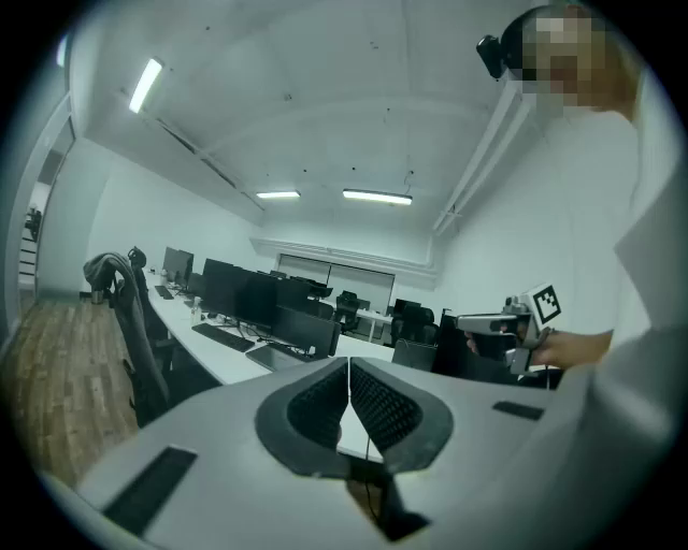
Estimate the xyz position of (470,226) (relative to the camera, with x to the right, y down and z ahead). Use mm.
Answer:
(2060, -802, 2238)

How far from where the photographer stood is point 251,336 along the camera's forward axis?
40.76 inches

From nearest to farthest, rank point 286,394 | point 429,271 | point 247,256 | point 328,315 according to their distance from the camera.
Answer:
point 286,394
point 328,315
point 429,271
point 247,256

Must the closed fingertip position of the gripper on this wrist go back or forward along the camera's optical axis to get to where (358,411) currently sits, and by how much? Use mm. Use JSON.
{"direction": "back", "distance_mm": 21}

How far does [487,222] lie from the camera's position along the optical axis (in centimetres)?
170.4

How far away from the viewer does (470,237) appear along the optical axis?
2205 mm

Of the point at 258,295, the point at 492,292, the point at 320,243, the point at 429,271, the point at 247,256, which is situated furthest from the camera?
the point at 247,256

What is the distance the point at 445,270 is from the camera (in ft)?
10.419

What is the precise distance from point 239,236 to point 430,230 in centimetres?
517.0

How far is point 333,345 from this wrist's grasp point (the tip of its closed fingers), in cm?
103.2

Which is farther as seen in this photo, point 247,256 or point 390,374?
point 247,256

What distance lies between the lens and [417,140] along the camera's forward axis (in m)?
1.813

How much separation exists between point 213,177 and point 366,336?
557.2cm

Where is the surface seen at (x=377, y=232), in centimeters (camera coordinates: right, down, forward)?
(78.2, -101.7, 380.8)

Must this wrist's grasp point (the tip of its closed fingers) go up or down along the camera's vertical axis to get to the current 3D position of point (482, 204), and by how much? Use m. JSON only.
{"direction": "up", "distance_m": 1.087}

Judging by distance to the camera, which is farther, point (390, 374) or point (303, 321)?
point (303, 321)

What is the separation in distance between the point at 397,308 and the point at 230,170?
5455 mm

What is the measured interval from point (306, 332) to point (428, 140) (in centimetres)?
279.5

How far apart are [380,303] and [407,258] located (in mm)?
1315

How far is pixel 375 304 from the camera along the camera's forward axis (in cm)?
402.9

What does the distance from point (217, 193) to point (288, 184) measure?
1.936m

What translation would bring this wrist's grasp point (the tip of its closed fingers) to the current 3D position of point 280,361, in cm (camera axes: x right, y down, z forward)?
(-37.5, 43.6, 70.2)

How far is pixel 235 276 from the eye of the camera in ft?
3.454

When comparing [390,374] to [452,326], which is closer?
[390,374]

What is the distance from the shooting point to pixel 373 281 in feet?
13.522

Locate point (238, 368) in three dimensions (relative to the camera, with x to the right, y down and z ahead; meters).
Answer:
(-0.526, 0.465, 0.645)

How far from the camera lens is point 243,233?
4.369 metres
